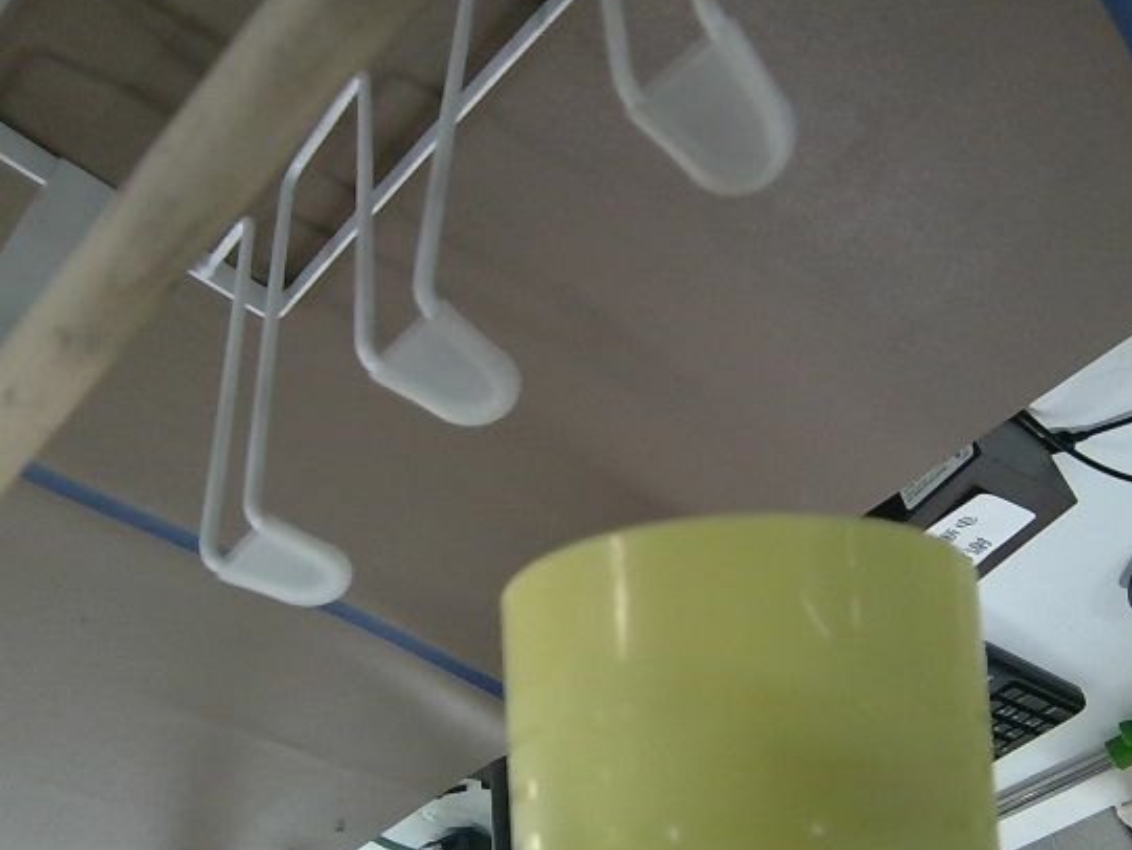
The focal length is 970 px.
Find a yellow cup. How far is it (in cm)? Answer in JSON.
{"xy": [745, 696], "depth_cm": 10.1}
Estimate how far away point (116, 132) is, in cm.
29.1
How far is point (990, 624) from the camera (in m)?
0.721
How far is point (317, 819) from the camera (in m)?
0.590
